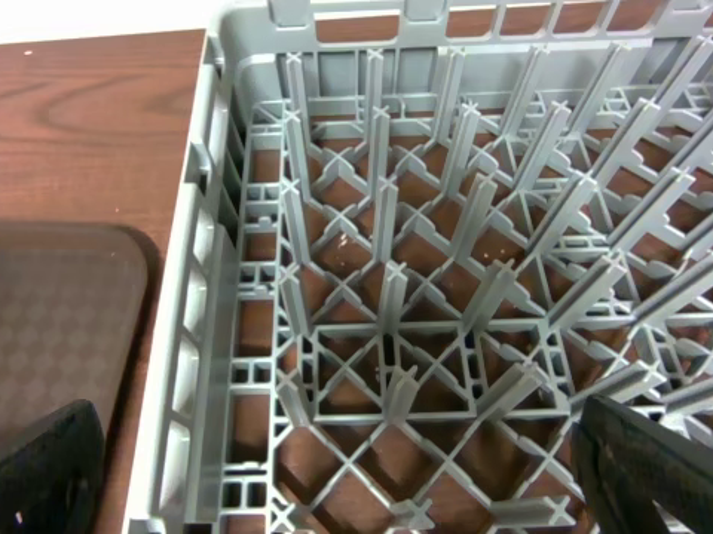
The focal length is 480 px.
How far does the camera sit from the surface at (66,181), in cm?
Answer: 37.5 cm.
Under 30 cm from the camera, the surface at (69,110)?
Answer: No.
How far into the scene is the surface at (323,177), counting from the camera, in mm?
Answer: 358 mm.
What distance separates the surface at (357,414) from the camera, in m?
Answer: 0.276 m.
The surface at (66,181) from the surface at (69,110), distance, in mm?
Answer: 84 mm.
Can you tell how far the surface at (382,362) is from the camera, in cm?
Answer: 29.3 cm.
